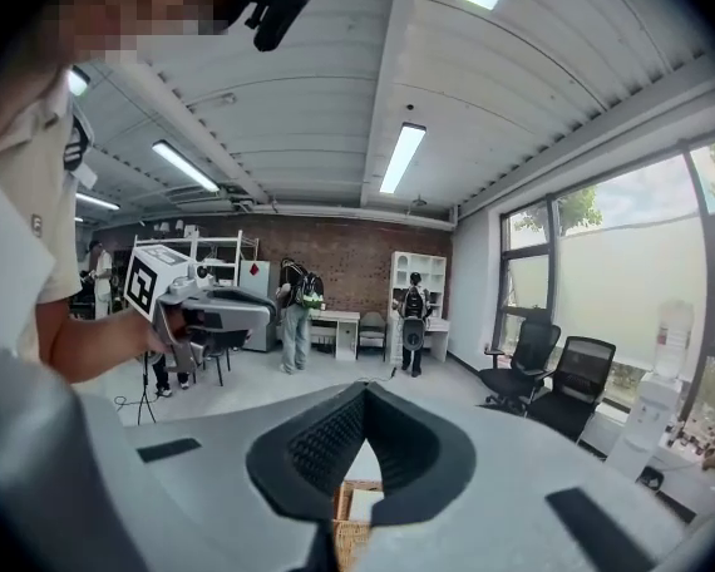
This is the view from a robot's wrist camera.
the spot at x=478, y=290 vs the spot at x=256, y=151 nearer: The spot at x=256, y=151
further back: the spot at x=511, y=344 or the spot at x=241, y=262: The spot at x=241, y=262
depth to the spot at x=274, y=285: 10.1 ft
